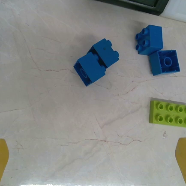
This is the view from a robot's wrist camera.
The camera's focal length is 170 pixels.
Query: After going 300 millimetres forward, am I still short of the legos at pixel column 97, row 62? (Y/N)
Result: N
